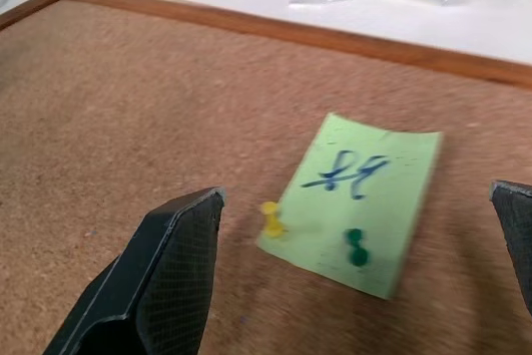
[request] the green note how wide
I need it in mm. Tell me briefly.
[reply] Approximately 51mm.
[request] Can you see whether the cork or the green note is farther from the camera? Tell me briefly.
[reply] Probably the cork.
